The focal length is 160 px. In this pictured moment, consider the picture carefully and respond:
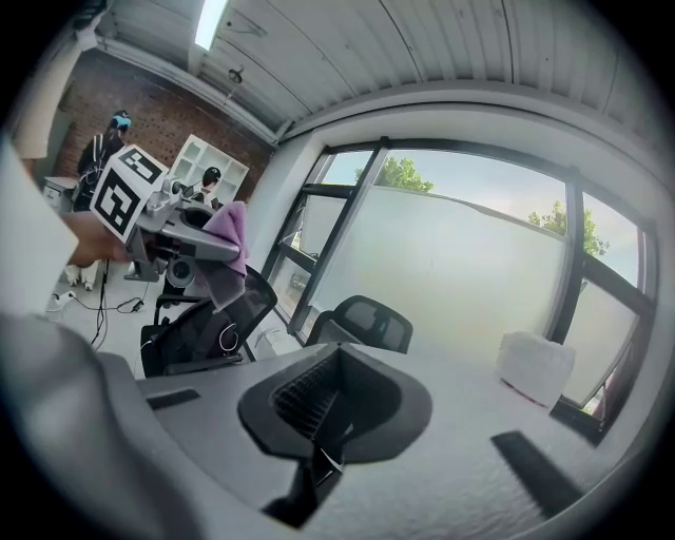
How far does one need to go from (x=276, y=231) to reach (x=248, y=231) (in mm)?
467

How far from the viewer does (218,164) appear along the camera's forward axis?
5.711 feet

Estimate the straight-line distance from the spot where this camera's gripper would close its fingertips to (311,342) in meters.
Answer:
0.707

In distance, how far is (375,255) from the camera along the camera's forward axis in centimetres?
124.3

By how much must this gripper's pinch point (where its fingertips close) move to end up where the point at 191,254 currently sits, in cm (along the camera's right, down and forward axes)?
(-17.5, -6.9, 4.9)

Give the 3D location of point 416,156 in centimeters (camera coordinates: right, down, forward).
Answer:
(70.6, -101.2, 120.1)

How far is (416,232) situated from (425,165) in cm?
65.7

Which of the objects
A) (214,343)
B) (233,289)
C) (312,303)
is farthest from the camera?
(312,303)

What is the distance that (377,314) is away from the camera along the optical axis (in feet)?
2.087

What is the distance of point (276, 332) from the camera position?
50.79 inches

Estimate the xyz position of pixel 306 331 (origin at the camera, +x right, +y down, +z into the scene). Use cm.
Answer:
(-31.4, 62.6, 146.9)

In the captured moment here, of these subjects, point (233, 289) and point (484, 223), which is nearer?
point (233, 289)

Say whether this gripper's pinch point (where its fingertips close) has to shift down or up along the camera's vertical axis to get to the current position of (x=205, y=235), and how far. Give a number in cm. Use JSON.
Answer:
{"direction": "up", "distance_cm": 9.2}

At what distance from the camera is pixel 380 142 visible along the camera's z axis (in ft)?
4.416

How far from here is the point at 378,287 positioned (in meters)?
1.172

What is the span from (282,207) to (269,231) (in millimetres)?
346

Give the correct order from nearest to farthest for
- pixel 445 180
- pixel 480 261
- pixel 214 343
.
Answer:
pixel 214 343 → pixel 480 261 → pixel 445 180

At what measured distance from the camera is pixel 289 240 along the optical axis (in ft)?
6.680

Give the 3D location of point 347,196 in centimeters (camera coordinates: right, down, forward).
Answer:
(8.6, -69.3, 148.6)

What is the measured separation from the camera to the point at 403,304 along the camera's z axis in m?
1.035

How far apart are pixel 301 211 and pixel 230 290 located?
1.977 metres

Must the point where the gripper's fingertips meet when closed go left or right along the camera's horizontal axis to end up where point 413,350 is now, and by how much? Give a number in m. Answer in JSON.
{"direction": "right", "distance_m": 0.498}

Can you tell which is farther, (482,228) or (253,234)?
(253,234)

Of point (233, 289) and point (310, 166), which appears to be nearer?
point (233, 289)

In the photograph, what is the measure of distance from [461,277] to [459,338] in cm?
36.7

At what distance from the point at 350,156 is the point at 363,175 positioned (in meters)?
0.674

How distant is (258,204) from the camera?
2065 mm
